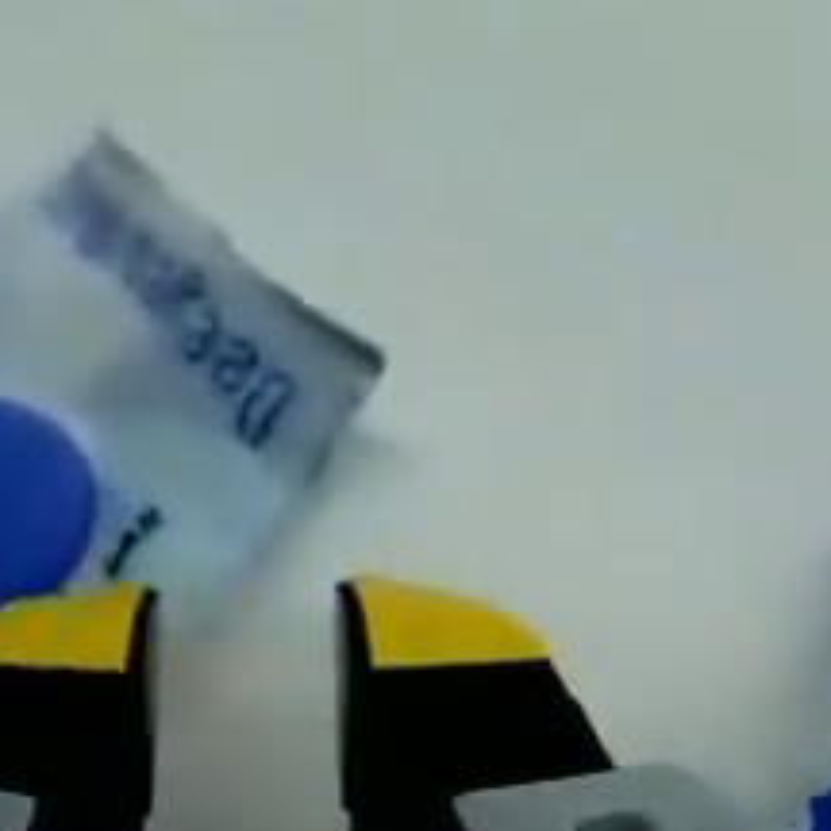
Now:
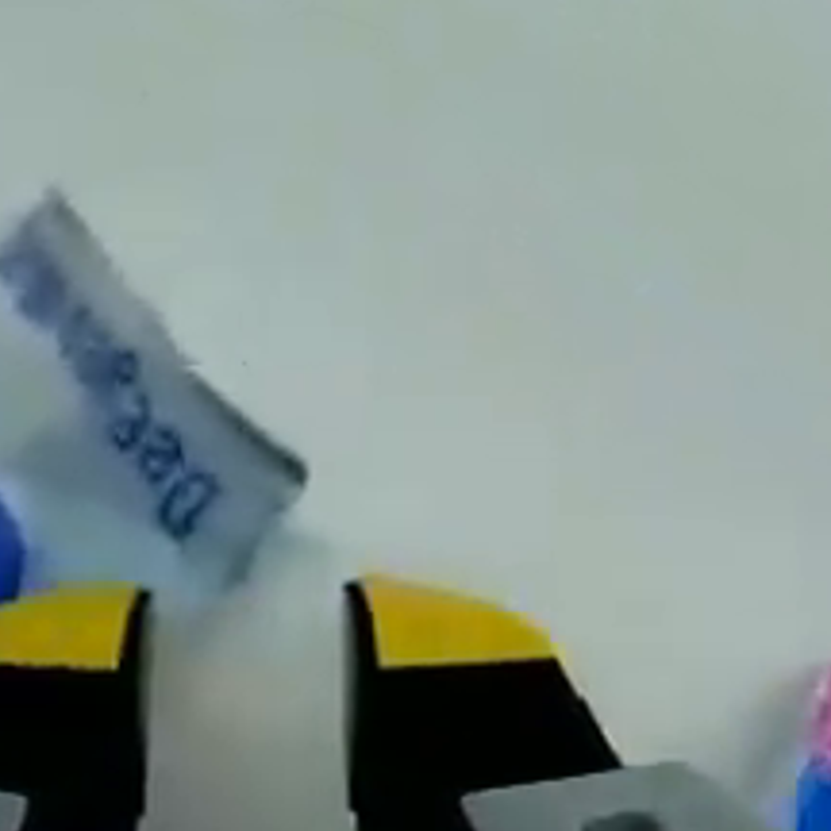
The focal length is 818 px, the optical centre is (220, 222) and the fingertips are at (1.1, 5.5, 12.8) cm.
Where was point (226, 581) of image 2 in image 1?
[306, 480]
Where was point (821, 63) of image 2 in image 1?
out of view
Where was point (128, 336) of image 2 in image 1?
[193, 255]
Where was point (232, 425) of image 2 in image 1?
[306, 322]
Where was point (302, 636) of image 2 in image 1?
[371, 541]
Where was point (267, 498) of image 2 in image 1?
[343, 392]
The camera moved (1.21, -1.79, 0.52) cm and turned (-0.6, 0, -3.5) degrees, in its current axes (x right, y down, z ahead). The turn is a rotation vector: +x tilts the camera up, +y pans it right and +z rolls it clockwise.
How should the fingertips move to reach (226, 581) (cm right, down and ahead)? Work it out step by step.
Match in image 1: (306, 480)
Lens distortion: too large to triangulate
Estimated depth ≈ 13.7 cm
Right of the camera ≈ 0.1 cm
Down from the camera ≈ 6.5 cm
From the fingertips = (right, down, depth) - fingertips = (0.1, 6.5, 13.7) - (1.1, 5.5, 12.8) = (-1.0, 1.0, 0.9) cm
Between the fingers? maybe
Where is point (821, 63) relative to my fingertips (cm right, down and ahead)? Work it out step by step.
Match in image 1: out of view, so can't triangulate
Estimated depth ≈ 19.1 cm
Right of the camera ≈ 17.8 cm
Down from the camera ≈ -4.7 cm
From the fingertips = (right, down, depth) - fingertips = (17.8, -4.7, 19.1) - (1.1, 5.5, 12.8) = (16.7, -10.2, 6.3) cm
Between the fingers? no
